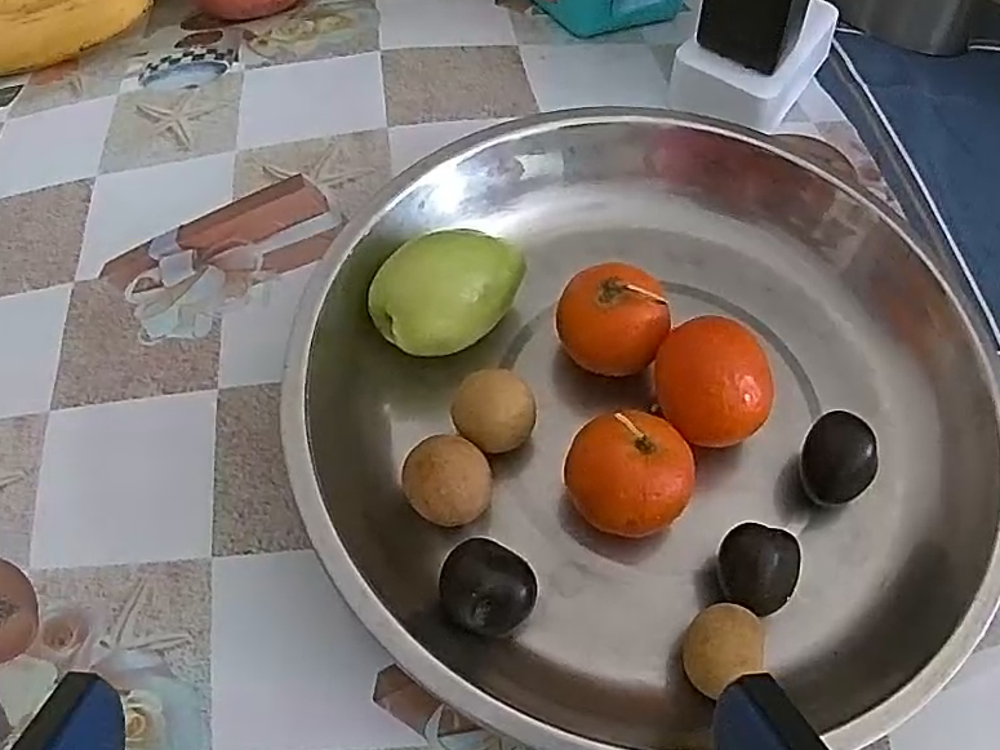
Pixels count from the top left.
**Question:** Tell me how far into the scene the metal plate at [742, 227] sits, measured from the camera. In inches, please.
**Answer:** 10.9 in

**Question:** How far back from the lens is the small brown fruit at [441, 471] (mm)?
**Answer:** 227 mm

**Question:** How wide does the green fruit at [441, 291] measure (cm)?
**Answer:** 4.0 cm

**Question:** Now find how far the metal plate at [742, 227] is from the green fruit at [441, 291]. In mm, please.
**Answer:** 129 mm

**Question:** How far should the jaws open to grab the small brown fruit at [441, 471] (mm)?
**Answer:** 26 mm

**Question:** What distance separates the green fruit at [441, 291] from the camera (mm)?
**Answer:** 242 mm

